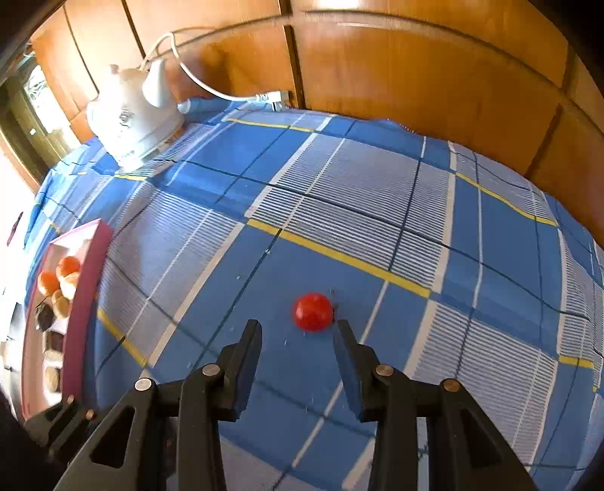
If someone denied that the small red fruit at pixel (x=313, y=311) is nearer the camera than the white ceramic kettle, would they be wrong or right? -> Wrong
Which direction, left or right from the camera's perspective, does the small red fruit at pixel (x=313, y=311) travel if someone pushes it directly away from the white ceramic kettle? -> Right
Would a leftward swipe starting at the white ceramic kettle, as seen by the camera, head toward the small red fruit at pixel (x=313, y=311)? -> No
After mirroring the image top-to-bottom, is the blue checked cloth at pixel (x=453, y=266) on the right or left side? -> Right
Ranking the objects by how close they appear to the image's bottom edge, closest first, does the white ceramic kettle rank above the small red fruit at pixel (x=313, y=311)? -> No
